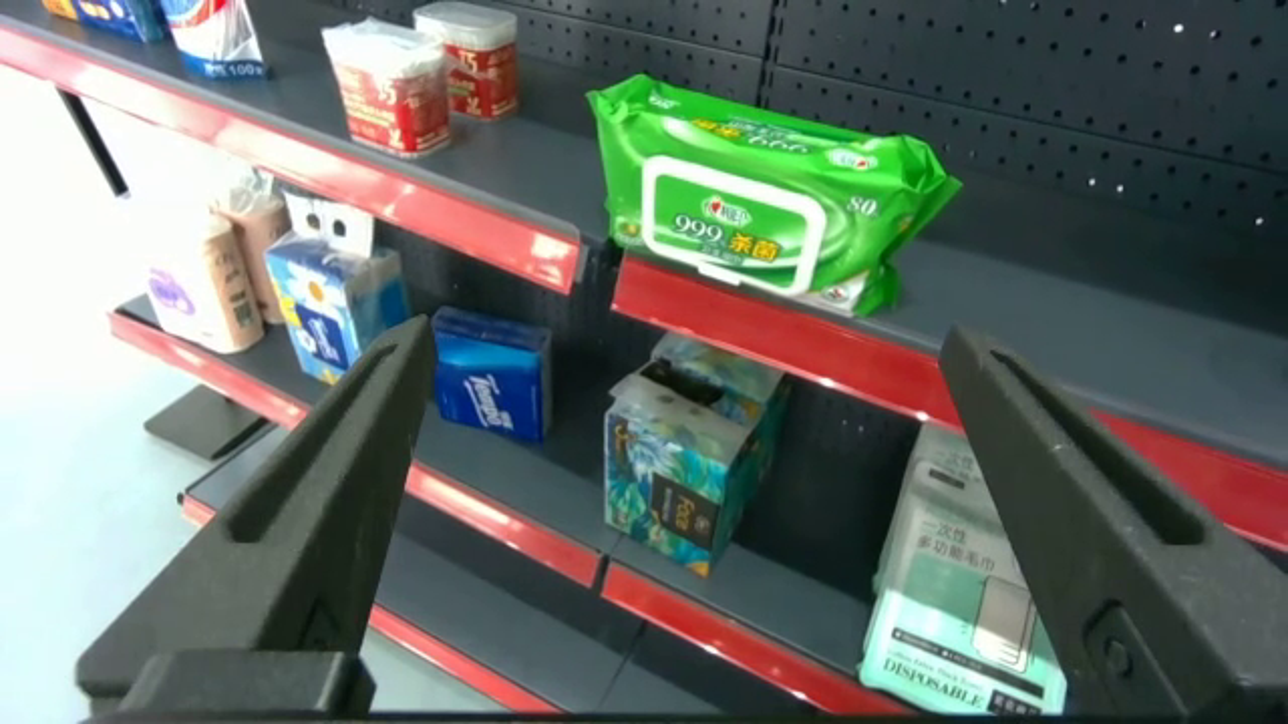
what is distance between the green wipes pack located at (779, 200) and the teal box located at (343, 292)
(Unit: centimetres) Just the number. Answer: 61.2
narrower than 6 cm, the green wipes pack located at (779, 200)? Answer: No.
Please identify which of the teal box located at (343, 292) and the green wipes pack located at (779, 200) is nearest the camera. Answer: green wipes pack
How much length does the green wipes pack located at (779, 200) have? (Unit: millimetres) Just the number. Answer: 190
